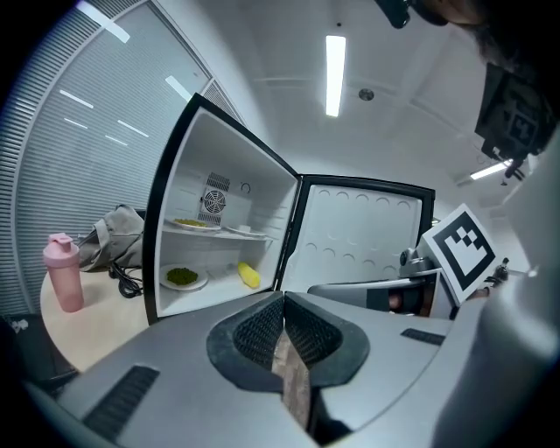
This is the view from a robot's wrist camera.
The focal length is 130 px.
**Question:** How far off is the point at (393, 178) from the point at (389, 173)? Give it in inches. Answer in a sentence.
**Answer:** In the real scene, the point at (389, 173) and the point at (393, 178) are separated by 4.9 in, point to point.

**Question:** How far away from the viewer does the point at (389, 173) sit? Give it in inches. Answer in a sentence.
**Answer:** The distance from the camera to the point at (389, 173) is 81.7 in.

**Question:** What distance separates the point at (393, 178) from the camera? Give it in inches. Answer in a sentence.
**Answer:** The distance between the lens and the point at (393, 178) is 80.8 in.

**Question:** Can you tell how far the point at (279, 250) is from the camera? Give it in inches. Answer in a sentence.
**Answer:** In this image, the depth of the point at (279, 250) is roughly 18.4 in.

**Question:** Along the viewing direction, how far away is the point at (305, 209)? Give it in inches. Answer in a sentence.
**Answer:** Looking through the camera, the point at (305, 209) is about 16.6 in away.

